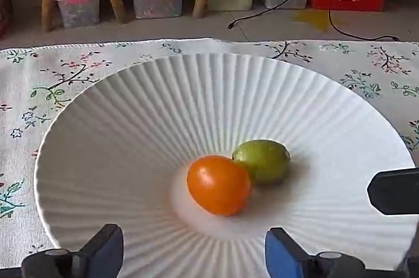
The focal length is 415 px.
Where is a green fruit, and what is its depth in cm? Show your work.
Position in the image: (262, 160)
Edge pixels: (249, 141), (282, 181)
Span in pixels = √((282 - 249)² + (181 - 141)²) = 52 px
Real span ≈ 3.1 cm
Distance from the camera = focal length × real span / span in pixels = 415 × 3.1 / 52 = 24.7 cm
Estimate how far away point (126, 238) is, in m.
0.19
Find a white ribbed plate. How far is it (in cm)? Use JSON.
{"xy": [118, 149], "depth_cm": 24.2}
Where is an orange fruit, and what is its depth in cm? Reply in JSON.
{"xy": [217, 185], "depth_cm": 21.8}
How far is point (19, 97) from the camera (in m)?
0.31
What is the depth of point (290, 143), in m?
0.26
